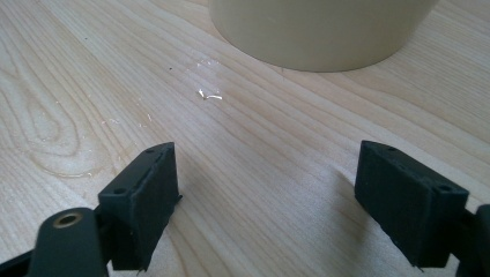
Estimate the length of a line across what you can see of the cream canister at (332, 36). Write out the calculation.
Real size ≈ 10.5 cm
Opposite edges: (222, 36), (410, 36)
Size in pixels = 410 - 222 = 188 px
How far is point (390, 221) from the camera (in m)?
0.070
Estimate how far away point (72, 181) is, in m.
0.107
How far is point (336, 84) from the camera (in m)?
0.132
